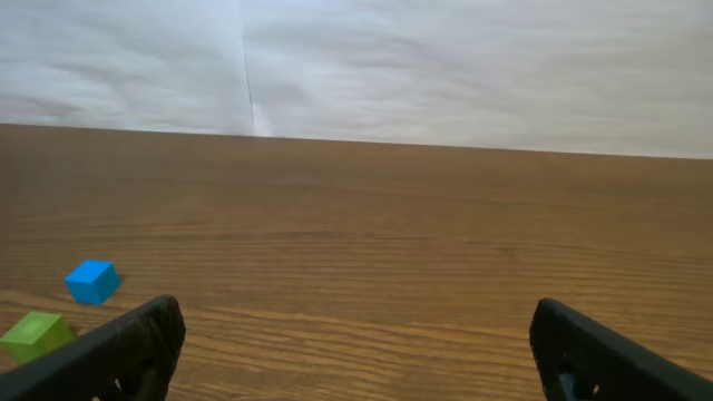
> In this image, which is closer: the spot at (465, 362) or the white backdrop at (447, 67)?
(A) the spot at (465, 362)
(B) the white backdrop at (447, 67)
(A)
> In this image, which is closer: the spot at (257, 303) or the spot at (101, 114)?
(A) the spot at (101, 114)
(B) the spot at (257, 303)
(B)
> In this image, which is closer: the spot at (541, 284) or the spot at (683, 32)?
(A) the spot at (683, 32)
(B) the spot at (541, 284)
(B)
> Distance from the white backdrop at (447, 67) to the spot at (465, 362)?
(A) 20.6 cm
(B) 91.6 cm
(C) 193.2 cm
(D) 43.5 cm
(D)
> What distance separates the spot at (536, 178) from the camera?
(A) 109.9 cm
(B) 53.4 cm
(B)
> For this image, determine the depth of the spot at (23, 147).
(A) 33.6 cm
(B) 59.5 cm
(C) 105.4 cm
(B)
